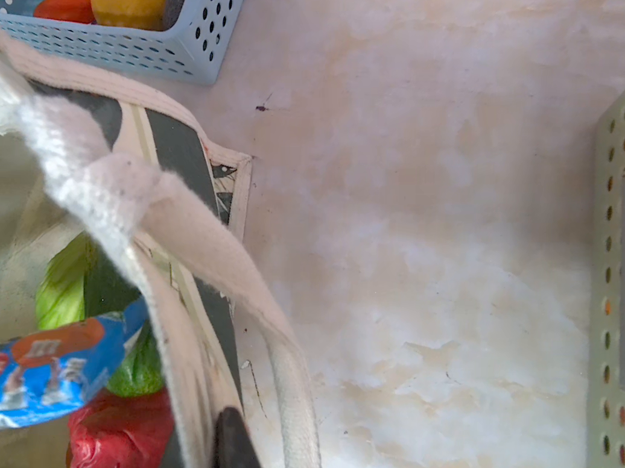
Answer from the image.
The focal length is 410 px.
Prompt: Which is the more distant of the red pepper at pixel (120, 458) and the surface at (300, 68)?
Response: The surface at (300, 68).

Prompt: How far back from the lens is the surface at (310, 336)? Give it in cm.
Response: 28.3 centimetres.

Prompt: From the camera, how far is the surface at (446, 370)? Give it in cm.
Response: 27.0 centimetres.

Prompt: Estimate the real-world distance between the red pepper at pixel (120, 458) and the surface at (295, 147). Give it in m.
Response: 0.216 metres.

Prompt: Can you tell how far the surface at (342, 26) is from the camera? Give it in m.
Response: 0.316 metres.

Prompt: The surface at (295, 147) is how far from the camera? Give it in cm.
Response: 30.6 centimetres.

